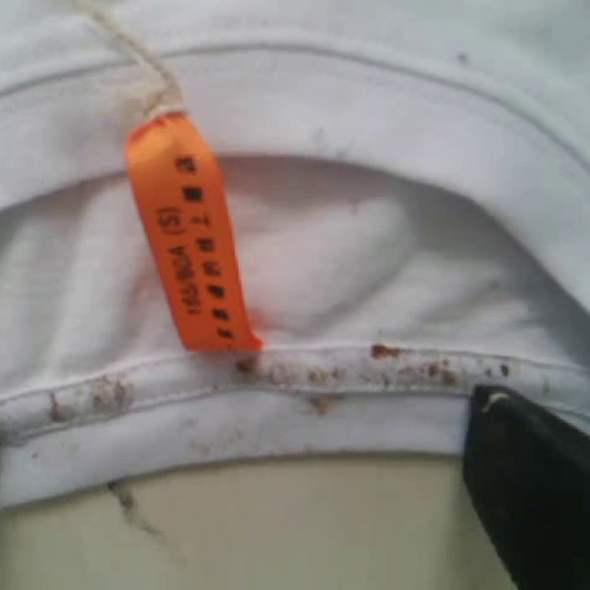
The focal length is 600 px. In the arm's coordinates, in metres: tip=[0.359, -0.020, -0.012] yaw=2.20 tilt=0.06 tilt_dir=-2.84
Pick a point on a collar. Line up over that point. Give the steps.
Collar: at (352, 117)
Spot straight below the gripper: (233, 413)
Offset right in the picture ≈ 0.020 m
Offset up in the picture ≈ 0.060 m
Picture right, in the arm's axes = (cos(yaw), sin(yaw)) = (cos(2.20), sin(2.20)) = (-0.589, 0.808)
Picture up, in the arm's axes = (-sin(yaw), cos(yaw)) = (-0.808, -0.589)
Move = offset right × picture right + offset up × picture up = 0.020 × (-0.589, 0.808) + 0.060 × (-0.808, -0.589) = (-0.060, -0.019) m
New position = tip + move = (0.359, -0.020) + (-0.060, -0.019) = (0.299, -0.039) m
Distance to move = √((-0.060)² + (-0.019)²) = 0.063 m
Lined up to begin with (within 0.02 m)? 0.063 ≥ 0.02, so no
